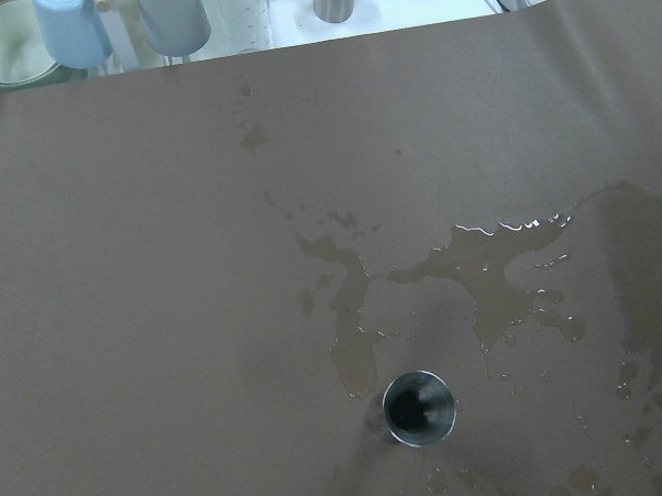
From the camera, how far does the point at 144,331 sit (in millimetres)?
445

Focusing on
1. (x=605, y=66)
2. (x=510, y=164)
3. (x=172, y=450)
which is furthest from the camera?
(x=605, y=66)

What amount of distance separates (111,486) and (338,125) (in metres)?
0.386

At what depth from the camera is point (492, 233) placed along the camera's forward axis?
50.2cm

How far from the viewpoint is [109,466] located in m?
0.406

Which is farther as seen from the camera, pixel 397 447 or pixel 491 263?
pixel 491 263

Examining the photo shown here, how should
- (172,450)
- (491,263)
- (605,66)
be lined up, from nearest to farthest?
(172,450) → (491,263) → (605,66)

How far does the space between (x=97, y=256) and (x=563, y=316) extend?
1.424 feet

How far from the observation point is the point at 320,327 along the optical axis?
458 mm

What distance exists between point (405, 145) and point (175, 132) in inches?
9.17

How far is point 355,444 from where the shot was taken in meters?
0.425

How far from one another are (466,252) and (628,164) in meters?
0.211

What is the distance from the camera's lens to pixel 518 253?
497mm

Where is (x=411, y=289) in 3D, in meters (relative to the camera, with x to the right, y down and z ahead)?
(0.075, 0.039, 0.476)

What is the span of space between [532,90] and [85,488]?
1.890 feet

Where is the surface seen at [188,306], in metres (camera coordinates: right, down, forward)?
(-0.127, 0.052, 0.455)

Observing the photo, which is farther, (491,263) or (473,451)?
(491,263)

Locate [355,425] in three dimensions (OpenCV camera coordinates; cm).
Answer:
(2.1, 15.0, 43.1)

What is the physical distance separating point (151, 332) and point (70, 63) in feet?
0.999

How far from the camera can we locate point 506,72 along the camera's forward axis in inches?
22.44

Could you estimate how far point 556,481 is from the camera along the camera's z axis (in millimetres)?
427

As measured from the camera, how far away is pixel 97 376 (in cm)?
42.9
